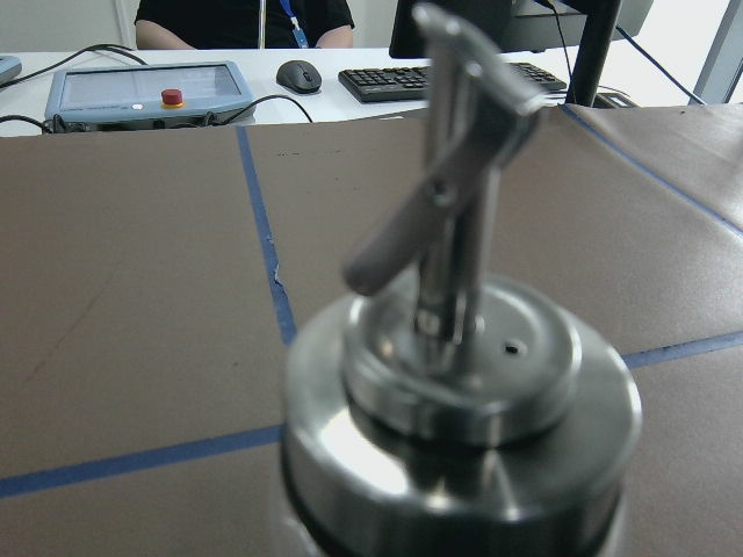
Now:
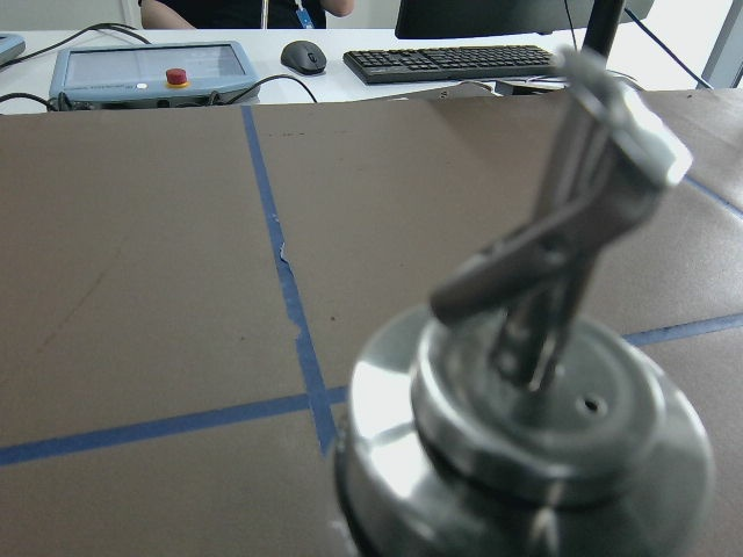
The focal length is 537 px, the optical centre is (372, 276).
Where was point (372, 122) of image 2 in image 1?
[366, 141]
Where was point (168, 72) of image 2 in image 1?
[164, 93]
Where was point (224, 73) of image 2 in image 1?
[220, 93]
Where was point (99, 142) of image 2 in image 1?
[93, 164]
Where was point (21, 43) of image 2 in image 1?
[18, 65]
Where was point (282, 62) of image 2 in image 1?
[278, 81]
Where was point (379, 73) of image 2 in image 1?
[374, 92]
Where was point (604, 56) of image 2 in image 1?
[597, 74]
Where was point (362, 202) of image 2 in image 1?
[357, 222]
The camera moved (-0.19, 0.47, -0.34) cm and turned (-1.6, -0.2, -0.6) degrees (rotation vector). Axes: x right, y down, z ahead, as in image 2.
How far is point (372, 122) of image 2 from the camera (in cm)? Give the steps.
In image 1: (366, 141)
Lens distortion: small
With the camera's turn undone = (366, 141) rotated by (1.6, 0.2, 0.6) degrees = (369, 125)
Disparity in x = 369 - 372 = -3 px, too small to triangulate
Depth ≈ 57.0 cm
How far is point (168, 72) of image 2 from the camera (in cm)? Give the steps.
In image 1: (164, 93)
Lens distortion: small
With the camera's turn undone = (164, 93) rotated by (1.6, 0.2, 0.6) degrees = (166, 74)
Disparity in x = 166 - 168 = -2 px, too small to triangulate
Depth ≈ 78.5 cm
